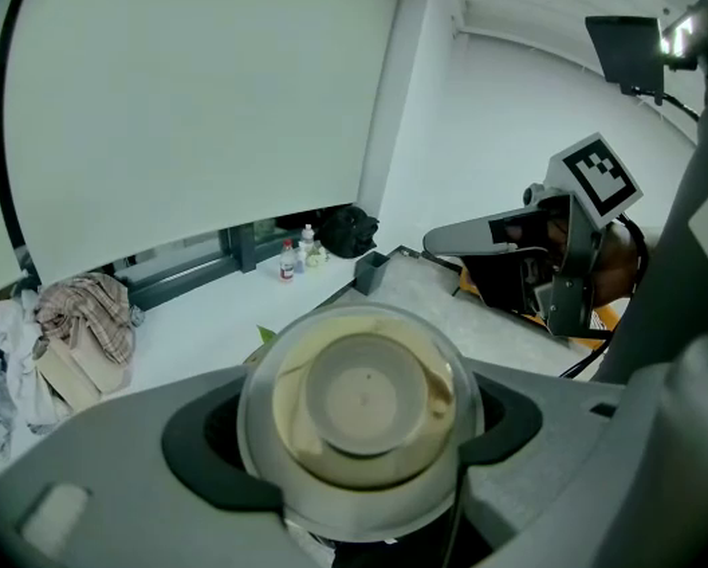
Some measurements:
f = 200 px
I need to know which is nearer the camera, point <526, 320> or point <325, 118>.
I'd say point <325, 118>.
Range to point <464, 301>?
About 182 cm.
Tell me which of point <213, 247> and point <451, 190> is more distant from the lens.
Looks like point <451, 190>.
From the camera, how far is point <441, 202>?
Looks like 206 cm.
